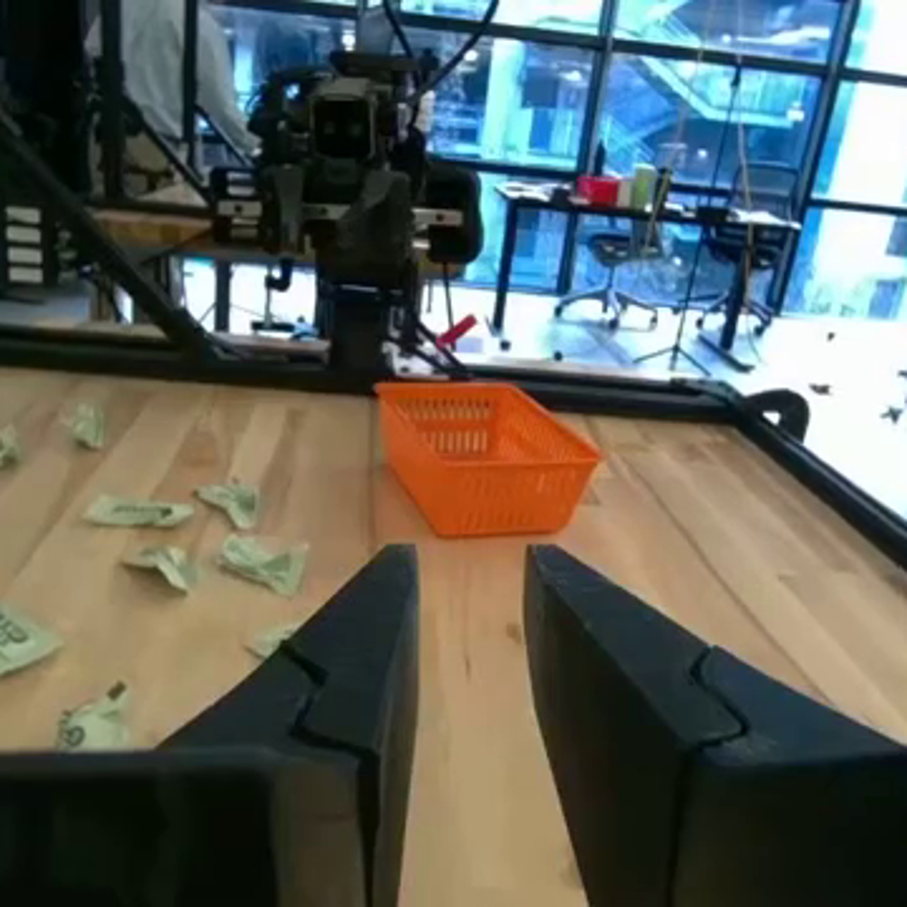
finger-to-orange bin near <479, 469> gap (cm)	37.8
